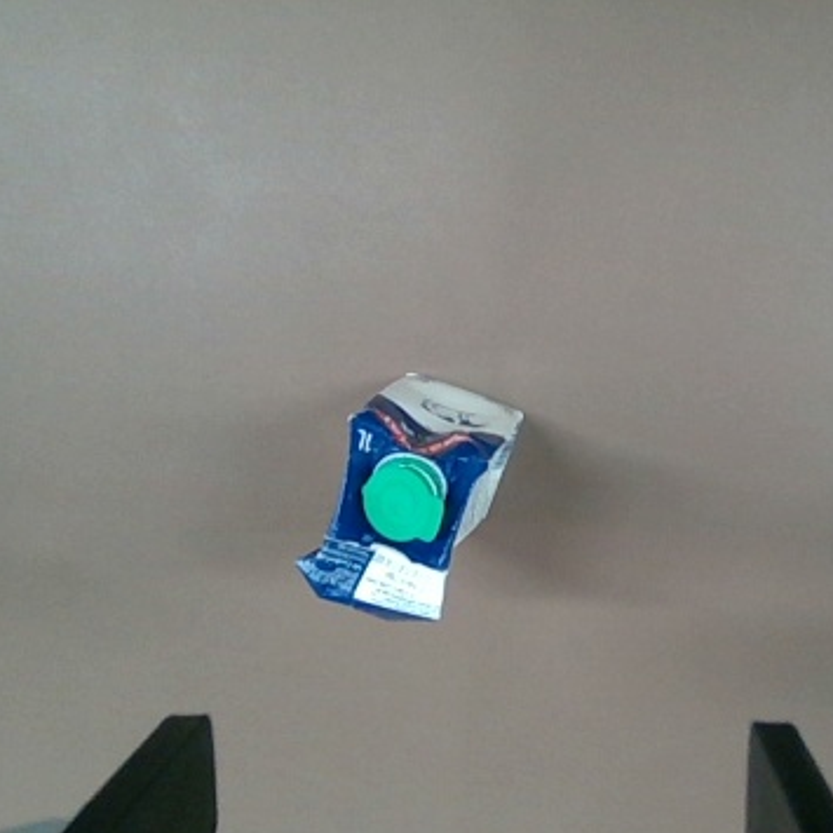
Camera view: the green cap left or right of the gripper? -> left
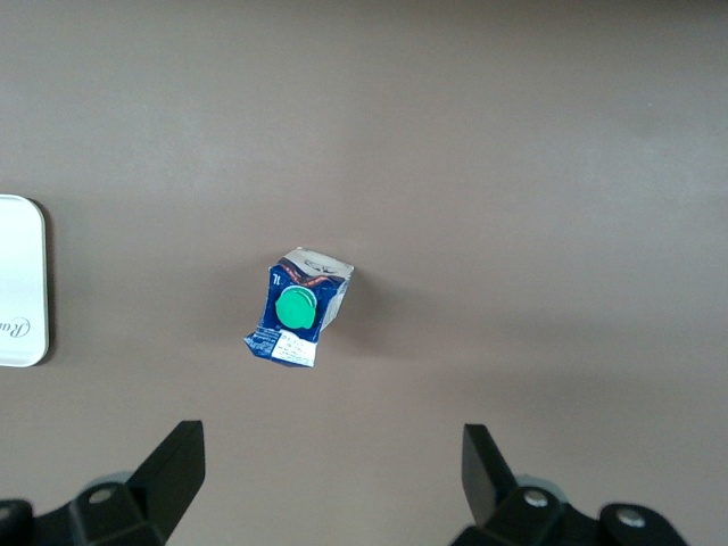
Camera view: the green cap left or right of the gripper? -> left
